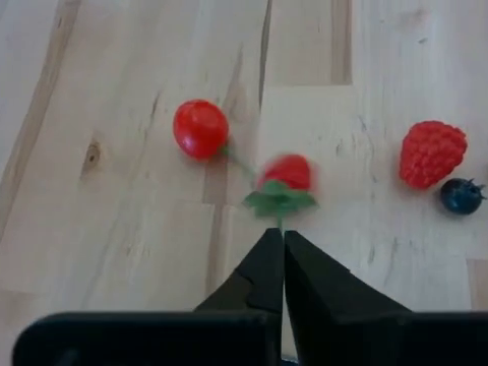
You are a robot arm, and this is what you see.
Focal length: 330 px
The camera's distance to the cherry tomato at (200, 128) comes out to 0.140 m.
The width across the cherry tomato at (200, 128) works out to 0.025 m.
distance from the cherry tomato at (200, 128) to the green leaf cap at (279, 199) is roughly 0.045 m
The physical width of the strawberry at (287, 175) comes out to 0.031 m.
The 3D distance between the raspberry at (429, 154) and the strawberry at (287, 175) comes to 0.056 m.
